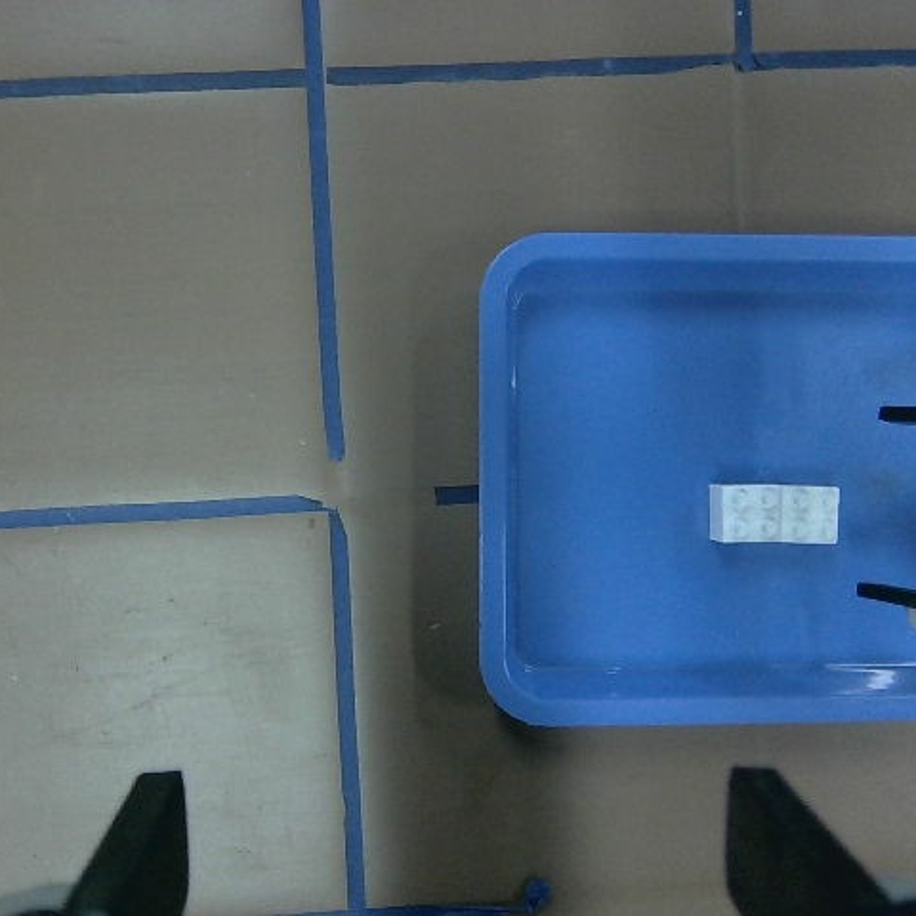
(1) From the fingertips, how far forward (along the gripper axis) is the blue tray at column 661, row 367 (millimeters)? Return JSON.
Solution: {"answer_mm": 359}
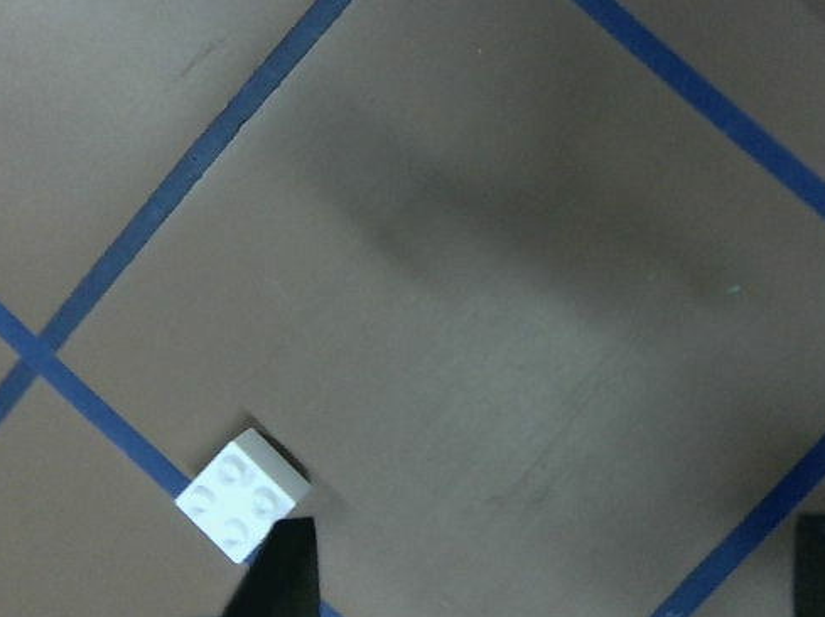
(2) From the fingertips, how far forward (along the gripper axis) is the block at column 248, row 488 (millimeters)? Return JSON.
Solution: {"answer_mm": 90}
